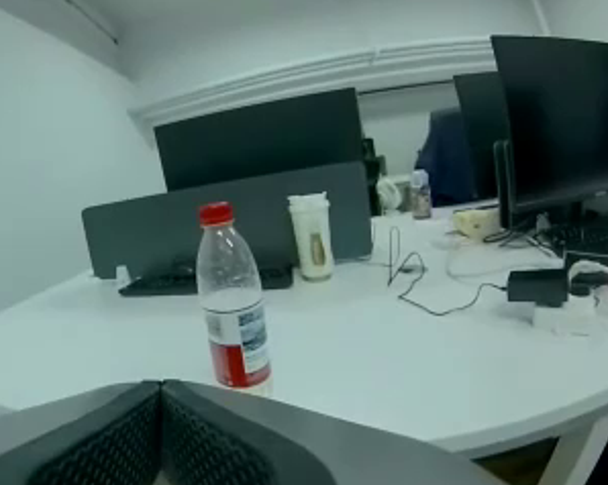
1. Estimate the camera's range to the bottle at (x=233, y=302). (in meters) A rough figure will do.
0.29 m
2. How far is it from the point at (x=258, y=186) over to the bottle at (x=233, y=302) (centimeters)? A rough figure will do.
54 cm
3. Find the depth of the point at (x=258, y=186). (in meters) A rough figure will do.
0.79 m
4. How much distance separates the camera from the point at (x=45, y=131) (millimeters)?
1505 mm
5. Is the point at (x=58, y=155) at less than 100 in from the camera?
yep
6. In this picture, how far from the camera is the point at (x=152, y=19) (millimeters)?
2896 mm
